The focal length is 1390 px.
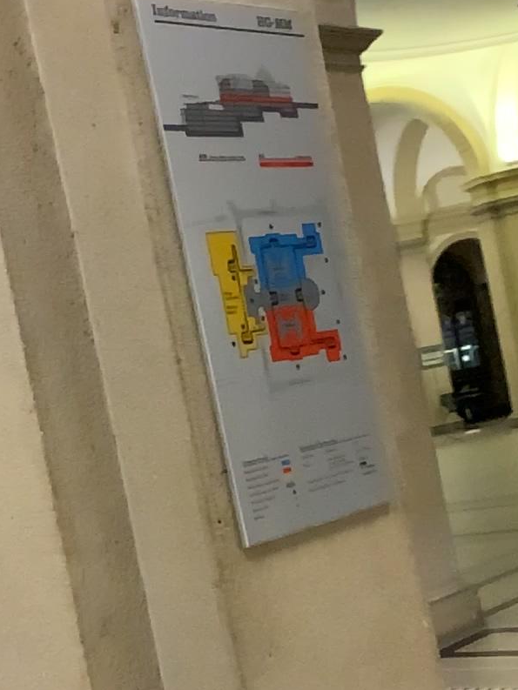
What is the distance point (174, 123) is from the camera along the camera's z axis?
7.53ft

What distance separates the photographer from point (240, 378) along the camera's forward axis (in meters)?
2.28

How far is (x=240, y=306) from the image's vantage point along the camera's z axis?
231 centimetres

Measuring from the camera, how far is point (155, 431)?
89.4 inches

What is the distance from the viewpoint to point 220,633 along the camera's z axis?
220 centimetres

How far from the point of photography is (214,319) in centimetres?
227

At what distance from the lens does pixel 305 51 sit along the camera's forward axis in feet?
8.37

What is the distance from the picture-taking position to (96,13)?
2252 mm

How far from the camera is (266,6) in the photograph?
2506 millimetres
